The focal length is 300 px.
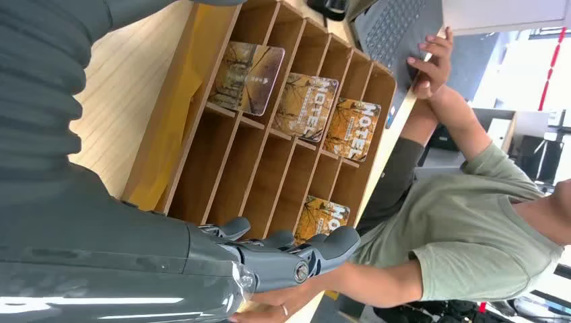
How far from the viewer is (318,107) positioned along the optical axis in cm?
25.1

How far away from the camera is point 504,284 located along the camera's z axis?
64.9 centimetres

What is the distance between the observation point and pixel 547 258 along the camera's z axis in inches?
25.98

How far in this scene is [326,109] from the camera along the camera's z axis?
249mm

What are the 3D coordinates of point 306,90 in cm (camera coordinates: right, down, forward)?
(1.8, -6.0, 25.6)

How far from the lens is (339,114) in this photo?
298 millimetres

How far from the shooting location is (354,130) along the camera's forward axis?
11.44 inches

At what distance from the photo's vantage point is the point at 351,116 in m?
0.293

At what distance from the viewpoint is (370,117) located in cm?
28.6

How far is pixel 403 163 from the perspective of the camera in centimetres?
94.0

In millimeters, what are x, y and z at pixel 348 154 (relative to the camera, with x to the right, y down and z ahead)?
(61, -6, 293)
